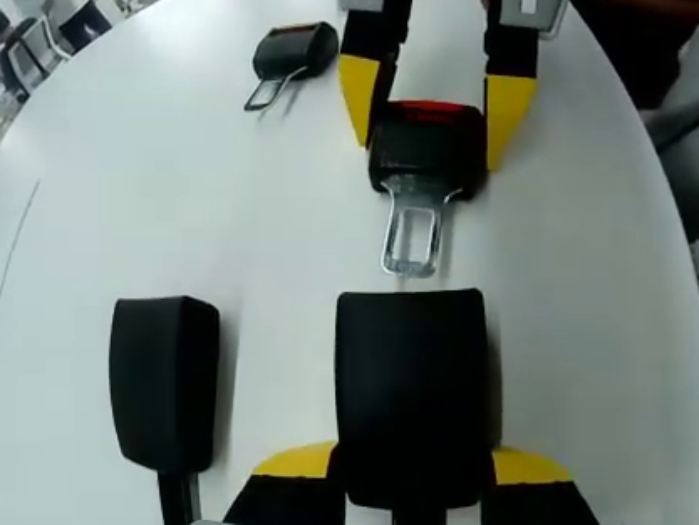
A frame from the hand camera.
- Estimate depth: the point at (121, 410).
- Around 12.4 cm.
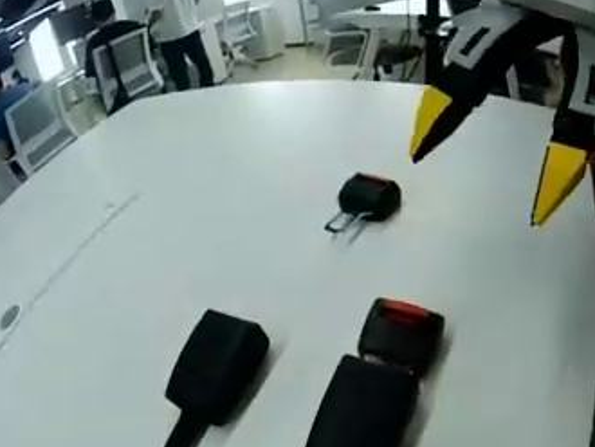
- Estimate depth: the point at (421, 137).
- Around 22.4 cm.
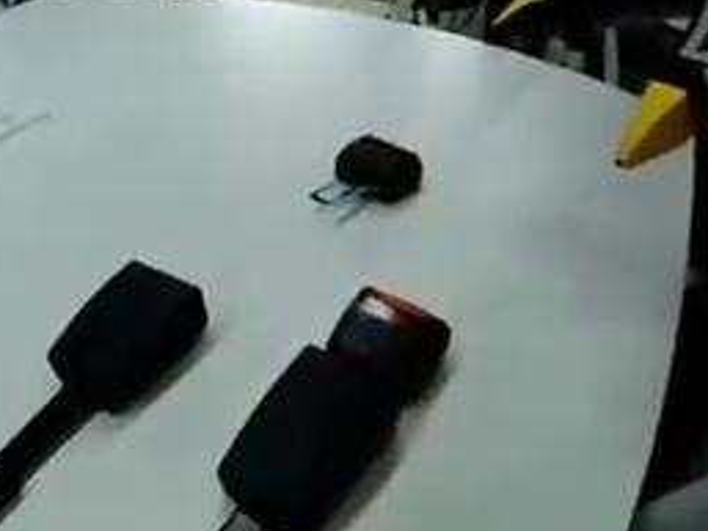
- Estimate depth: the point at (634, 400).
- Around 28.6 cm.
